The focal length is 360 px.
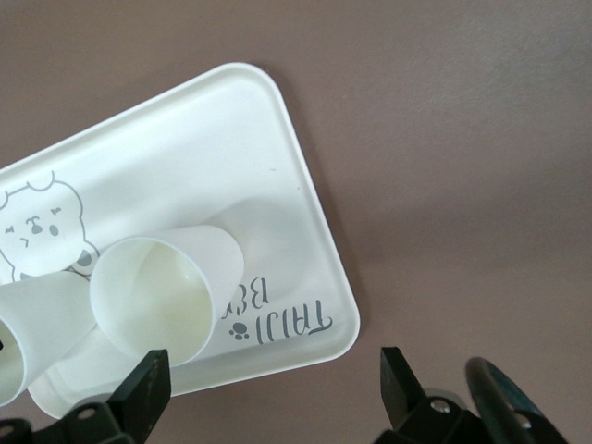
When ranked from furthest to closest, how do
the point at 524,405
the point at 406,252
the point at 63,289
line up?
the point at 63,289
the point at 406,252
the point at 524,405

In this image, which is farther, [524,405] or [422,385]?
[422,385]

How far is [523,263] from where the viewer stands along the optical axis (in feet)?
0.783

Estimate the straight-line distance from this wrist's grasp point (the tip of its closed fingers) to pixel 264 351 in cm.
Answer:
12.7

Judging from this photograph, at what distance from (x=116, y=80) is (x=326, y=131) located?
0.161 m

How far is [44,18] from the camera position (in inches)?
10.33

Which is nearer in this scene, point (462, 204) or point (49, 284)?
point (462, 204)

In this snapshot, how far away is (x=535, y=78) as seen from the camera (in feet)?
0.711

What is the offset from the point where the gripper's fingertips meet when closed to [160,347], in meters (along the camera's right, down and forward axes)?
(-0.072, 0.015, 0.050)

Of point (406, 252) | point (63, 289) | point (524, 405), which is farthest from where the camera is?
point (63, 289)

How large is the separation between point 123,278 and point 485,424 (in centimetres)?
20.1

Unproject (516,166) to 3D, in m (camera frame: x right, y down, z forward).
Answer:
(0.140, -0.036, 0.228)

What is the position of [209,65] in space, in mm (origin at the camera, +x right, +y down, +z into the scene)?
(-62, -110, 248)

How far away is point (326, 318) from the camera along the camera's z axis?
0.269m

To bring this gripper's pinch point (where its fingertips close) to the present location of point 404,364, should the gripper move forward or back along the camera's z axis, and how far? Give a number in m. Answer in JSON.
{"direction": "back", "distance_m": 0.034}

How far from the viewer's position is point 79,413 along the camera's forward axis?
10.2 centimetres

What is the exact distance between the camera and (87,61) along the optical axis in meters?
0.263

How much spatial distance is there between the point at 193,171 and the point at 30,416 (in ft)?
0.977

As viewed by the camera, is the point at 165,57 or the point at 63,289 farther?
the point at 63,289

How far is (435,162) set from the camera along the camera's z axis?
23.6 cm

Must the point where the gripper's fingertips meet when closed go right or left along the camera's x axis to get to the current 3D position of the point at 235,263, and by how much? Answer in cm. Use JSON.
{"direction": "left", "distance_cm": 3.2}

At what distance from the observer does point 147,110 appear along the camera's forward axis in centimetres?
25.4

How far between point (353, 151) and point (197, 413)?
256mm

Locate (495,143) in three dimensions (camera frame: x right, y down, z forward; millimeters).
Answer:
(126, -51, 228)

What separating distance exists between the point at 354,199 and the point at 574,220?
141 mm

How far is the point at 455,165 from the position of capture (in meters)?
0.234

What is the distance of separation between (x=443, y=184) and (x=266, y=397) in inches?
8.51
